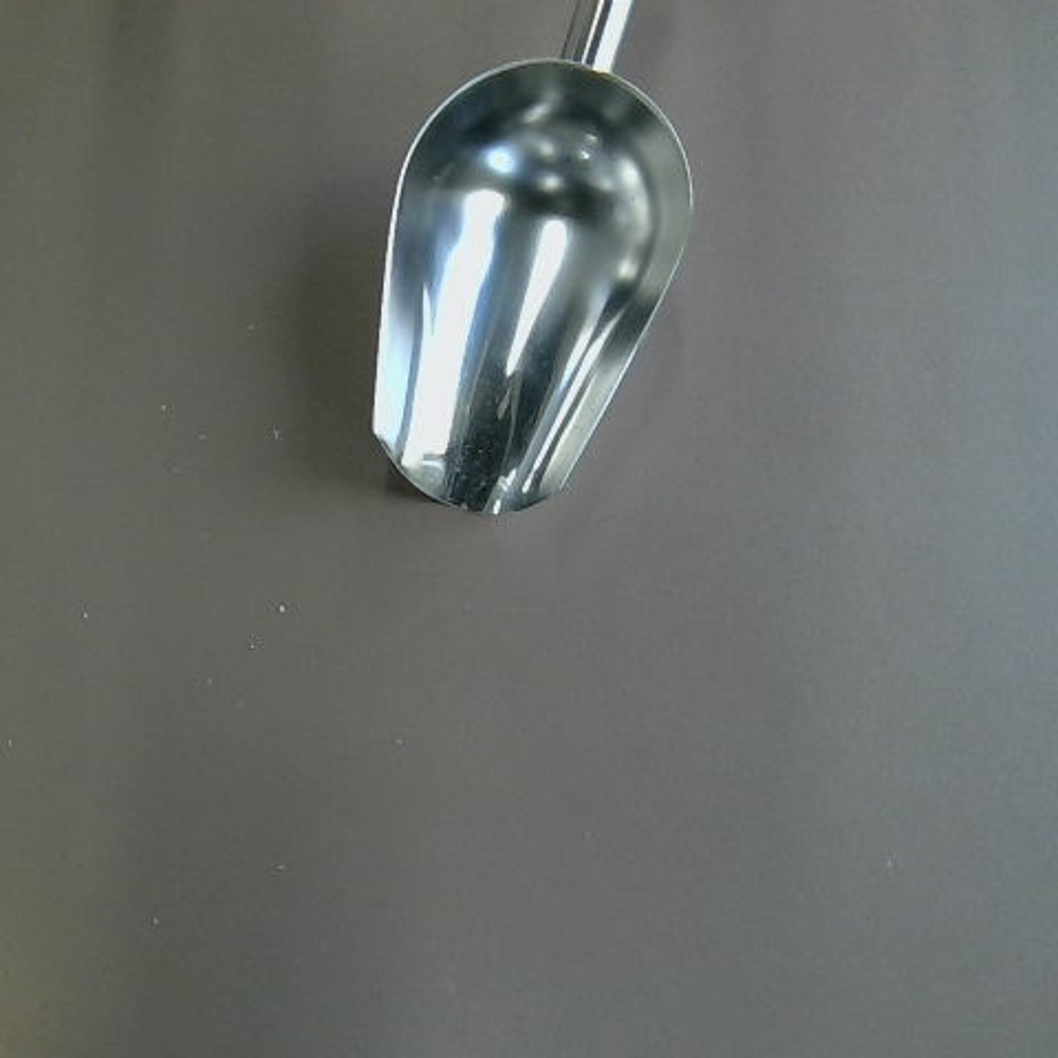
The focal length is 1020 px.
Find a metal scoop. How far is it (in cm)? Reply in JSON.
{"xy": [543, 203], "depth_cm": 35.3}
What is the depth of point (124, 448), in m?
0.371
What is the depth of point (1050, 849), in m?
0.328
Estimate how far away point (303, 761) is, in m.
0.347
